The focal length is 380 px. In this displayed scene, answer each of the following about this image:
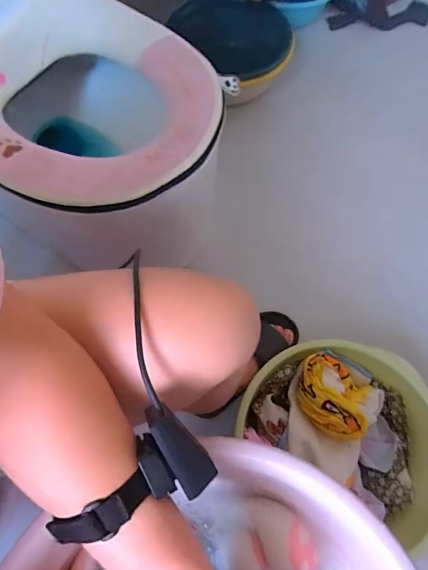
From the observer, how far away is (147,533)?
26.6 cm

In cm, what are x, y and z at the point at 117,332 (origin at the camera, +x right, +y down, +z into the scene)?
(-7.6, 3.8, 30.2)

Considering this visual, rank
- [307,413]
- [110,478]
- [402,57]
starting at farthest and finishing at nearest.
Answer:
[402,57], [307,413], [110,478]

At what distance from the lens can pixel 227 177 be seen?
51.02 inches

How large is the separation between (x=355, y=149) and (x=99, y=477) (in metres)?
1.312

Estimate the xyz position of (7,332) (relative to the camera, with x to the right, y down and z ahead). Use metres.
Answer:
(-0.131, 0.030, 0.243)

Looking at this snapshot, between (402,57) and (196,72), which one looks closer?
(196,72)

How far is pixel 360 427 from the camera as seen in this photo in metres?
0.620

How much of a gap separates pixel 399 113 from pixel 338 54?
0.923 ft

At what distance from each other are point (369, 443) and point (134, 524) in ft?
1.840

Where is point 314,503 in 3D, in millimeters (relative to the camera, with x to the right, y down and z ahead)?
(96, 210, 368)

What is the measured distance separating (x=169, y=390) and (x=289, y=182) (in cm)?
117.1

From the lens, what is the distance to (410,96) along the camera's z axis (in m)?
1.272

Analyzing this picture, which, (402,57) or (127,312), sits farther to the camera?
(402,57)

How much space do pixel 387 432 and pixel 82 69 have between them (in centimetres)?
83.9

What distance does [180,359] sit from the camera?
1.017 ft

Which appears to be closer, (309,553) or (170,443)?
(170,443)

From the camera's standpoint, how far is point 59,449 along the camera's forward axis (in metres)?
0.260

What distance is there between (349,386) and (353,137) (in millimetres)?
934

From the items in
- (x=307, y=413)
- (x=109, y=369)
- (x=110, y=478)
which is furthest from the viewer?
(x=307, y=413)

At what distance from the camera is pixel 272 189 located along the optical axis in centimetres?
134.0

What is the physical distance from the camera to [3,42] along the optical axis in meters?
0.640

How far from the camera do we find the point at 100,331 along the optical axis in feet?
0.985
